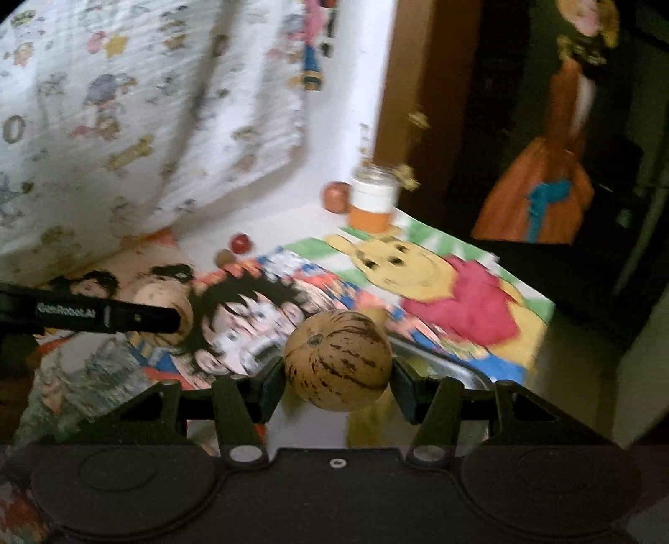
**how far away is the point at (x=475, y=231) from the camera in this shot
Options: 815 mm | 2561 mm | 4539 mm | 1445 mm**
815 mm

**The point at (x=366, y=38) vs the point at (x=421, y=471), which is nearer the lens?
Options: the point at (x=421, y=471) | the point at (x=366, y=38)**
the point at (x=421, y=471)

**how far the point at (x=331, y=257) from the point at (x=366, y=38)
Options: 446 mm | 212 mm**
446 mm

